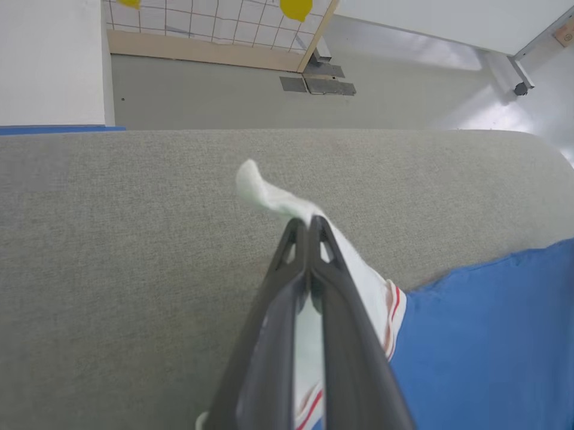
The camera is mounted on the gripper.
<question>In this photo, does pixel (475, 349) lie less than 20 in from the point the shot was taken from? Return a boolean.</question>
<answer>true</answer>
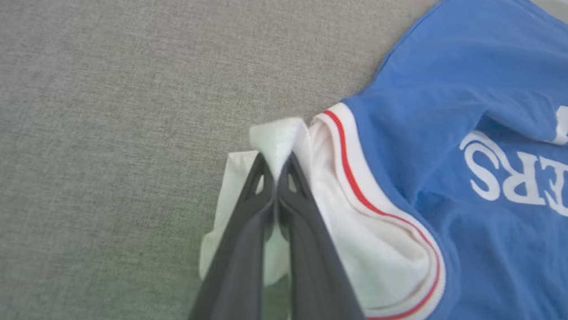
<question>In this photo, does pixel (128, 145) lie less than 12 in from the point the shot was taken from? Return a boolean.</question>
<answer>true</answer>
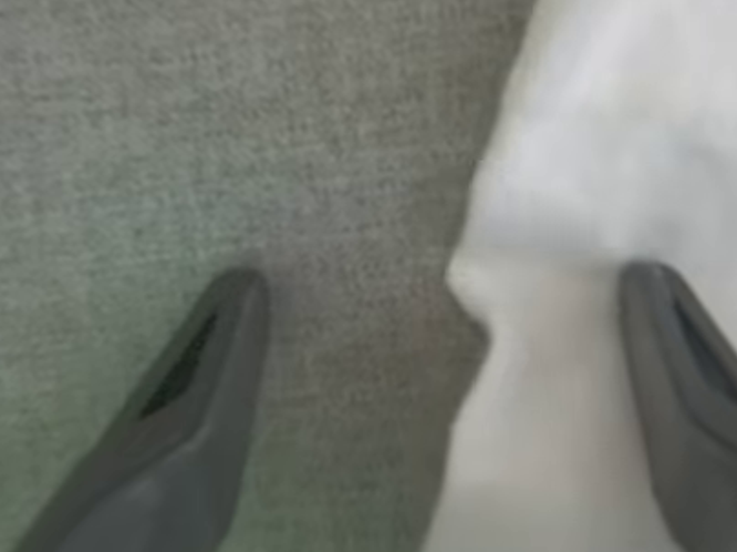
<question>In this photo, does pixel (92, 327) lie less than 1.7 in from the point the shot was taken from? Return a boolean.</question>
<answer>false</answer>
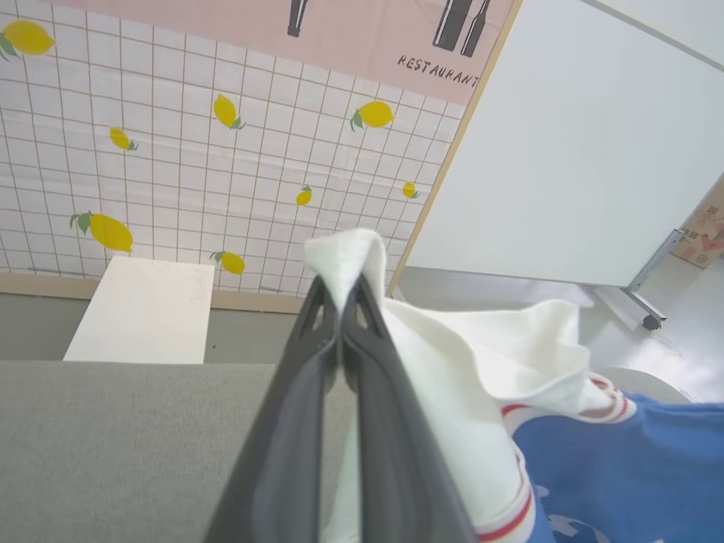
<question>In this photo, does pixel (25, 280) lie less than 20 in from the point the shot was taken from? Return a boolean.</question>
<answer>false</answer>
